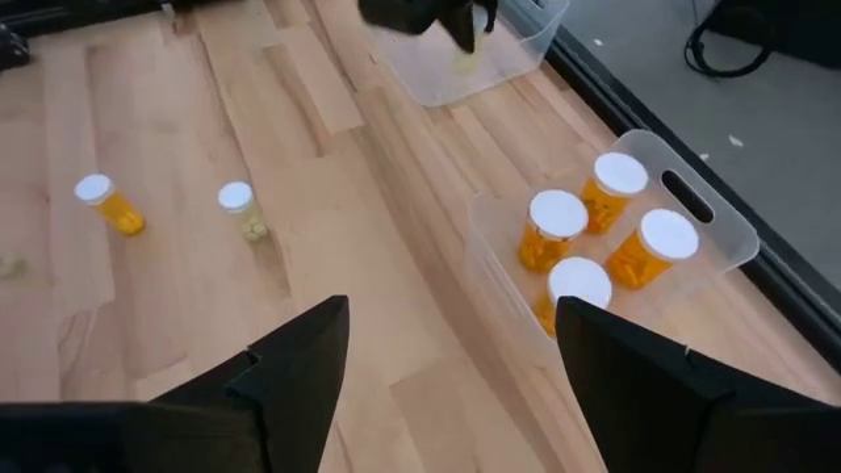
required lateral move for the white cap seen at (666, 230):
right
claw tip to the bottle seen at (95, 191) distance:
37 centimetres
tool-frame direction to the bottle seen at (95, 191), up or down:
down
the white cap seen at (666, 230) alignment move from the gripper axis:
right by 18 centimetres; down by 5 centimetres
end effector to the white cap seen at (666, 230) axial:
22 centimetres
